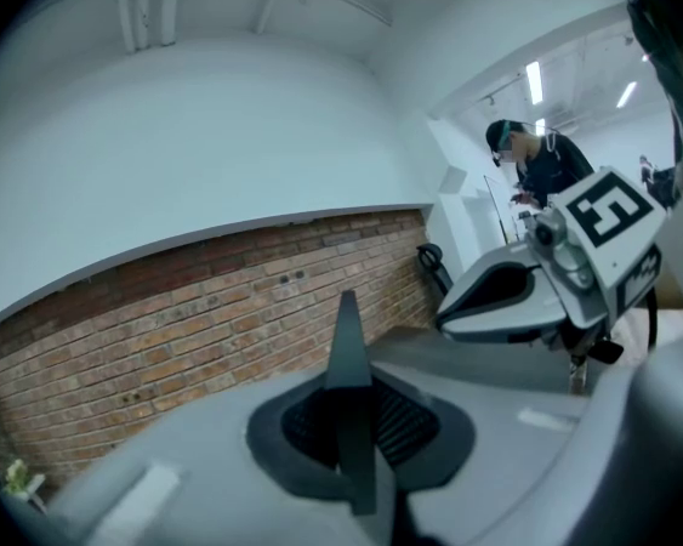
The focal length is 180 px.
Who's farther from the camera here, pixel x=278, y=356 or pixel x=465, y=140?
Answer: Pixel x=465, y=140
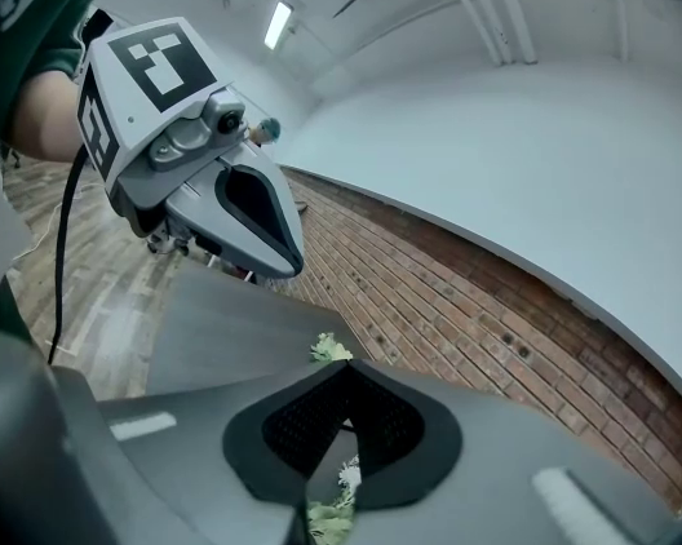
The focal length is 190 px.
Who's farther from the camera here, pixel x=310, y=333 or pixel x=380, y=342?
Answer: Pixel x=380, y=342
